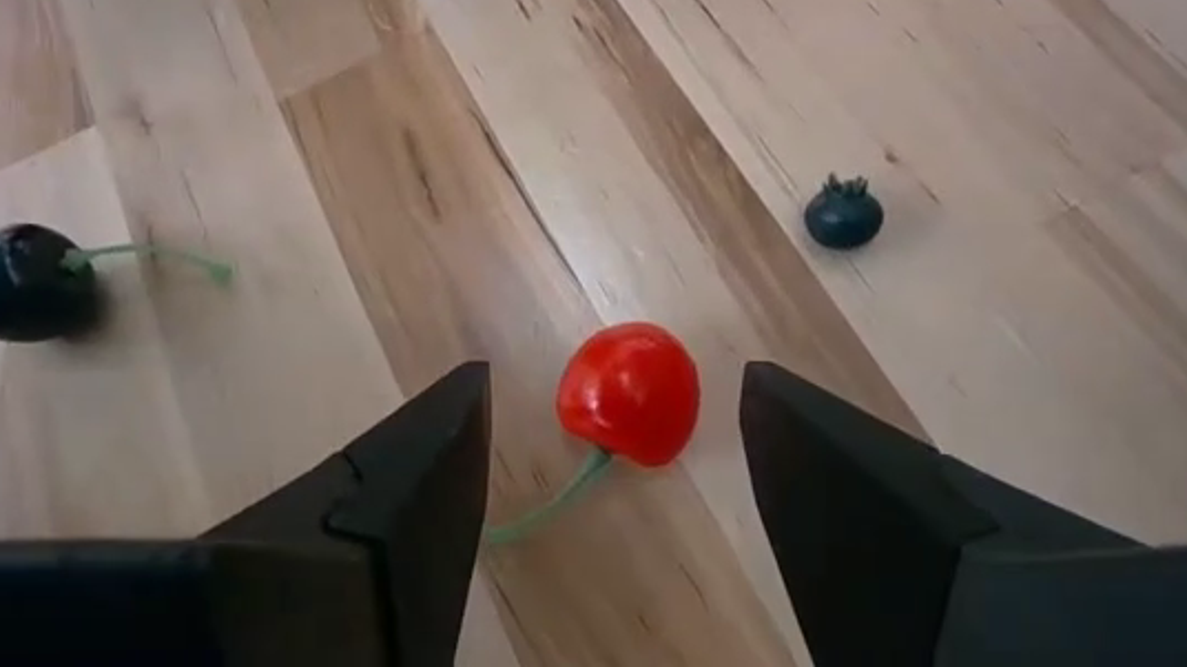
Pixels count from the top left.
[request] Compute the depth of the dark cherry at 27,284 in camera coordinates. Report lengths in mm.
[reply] 149 millimeters.
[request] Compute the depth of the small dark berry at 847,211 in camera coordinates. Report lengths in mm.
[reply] 144 millimeters.
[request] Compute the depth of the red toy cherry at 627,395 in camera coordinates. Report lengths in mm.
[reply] 127 millimeters.
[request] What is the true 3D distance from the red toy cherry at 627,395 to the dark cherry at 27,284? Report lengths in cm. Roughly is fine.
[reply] 13 centimeters.
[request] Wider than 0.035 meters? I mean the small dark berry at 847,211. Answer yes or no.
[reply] No.
